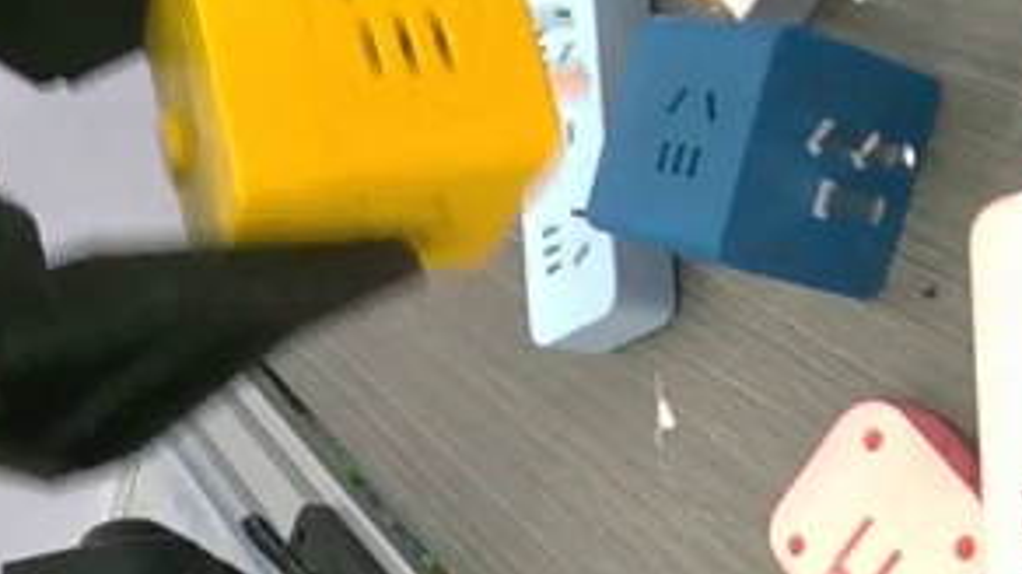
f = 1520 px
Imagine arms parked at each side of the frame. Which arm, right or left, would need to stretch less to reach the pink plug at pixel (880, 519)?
right
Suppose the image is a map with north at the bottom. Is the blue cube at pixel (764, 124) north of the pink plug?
no
